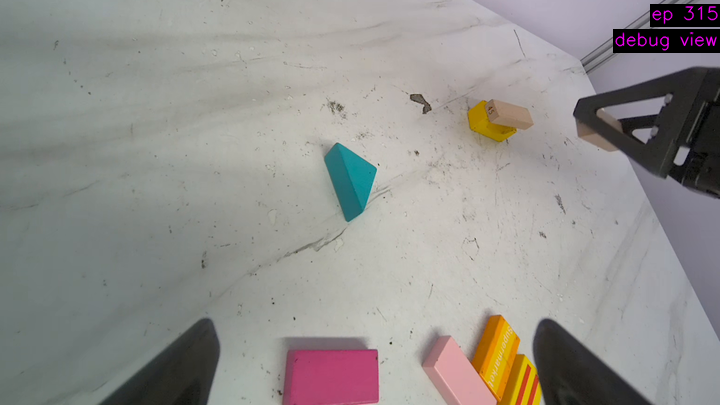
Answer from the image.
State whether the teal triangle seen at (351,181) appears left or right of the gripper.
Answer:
Left
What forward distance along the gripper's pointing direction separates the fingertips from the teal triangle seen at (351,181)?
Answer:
0.158 m
